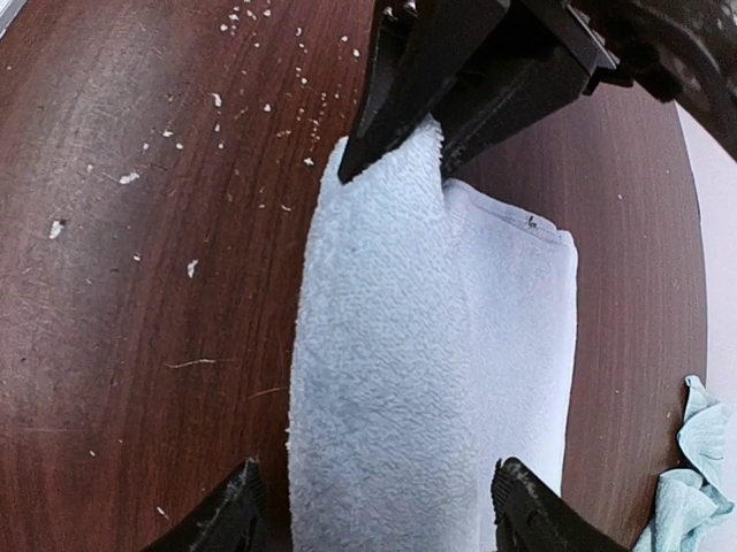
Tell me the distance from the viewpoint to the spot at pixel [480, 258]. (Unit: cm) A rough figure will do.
I'd estimate 17 cm.
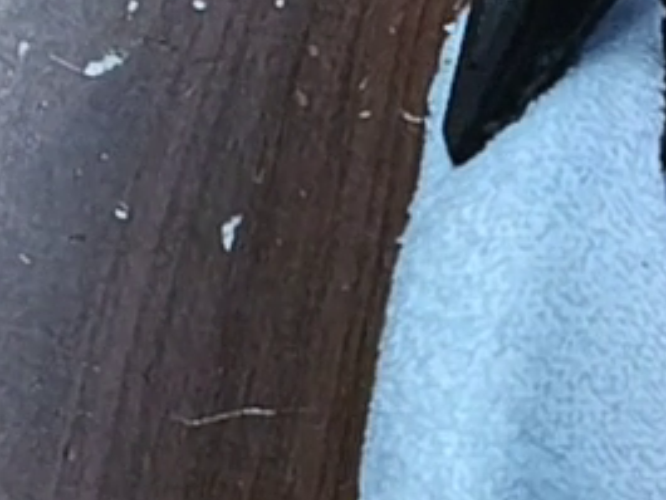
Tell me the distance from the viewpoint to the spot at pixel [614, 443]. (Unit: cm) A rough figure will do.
I'd estimate 10 cm.
